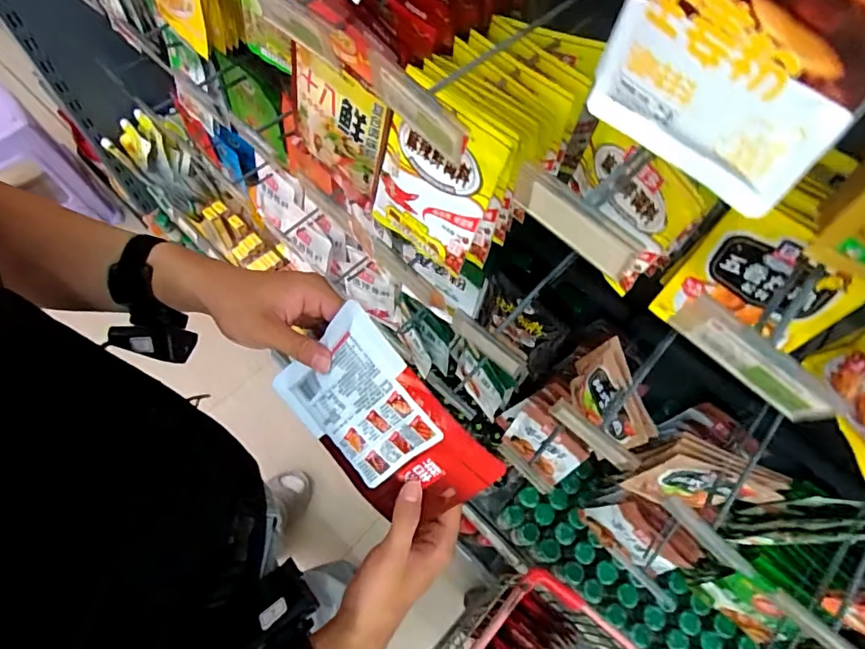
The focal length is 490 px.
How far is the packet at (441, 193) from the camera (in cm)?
46.5
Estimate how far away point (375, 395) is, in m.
0.390
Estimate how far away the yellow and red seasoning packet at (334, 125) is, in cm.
56.2
